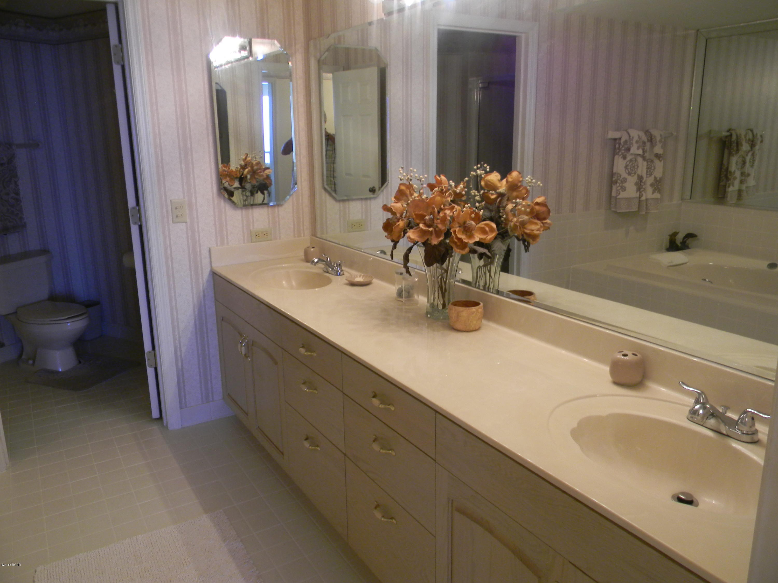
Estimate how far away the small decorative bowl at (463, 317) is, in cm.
214.7
